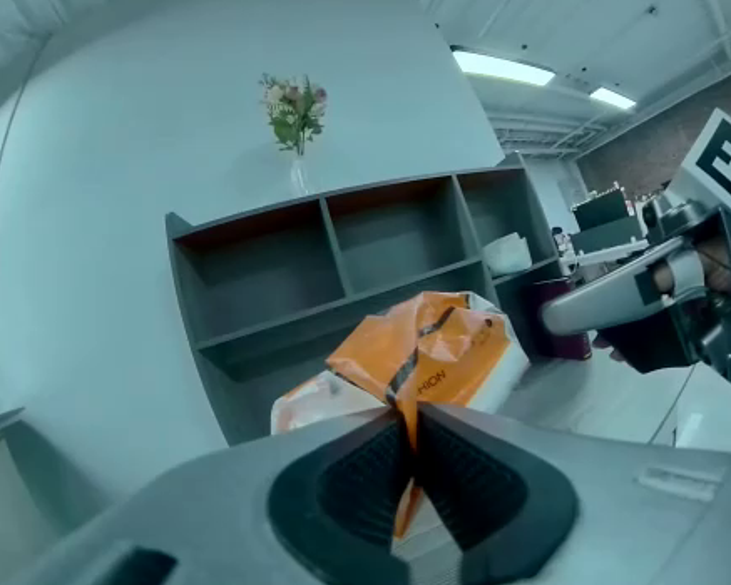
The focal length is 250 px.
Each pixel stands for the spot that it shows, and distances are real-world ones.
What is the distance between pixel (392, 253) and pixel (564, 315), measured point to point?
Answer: approximately 12.8 inches
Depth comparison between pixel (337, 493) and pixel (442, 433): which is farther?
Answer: pixel (442, 433)
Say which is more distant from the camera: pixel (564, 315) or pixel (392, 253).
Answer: pixel (392, 253)
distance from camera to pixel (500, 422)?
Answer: approximately 3.3 inches
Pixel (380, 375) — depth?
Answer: approximately 4.6 inches
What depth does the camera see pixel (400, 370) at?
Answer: approximately 4.6 inches
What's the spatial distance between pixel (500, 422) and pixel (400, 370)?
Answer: approximately 2.0 inches
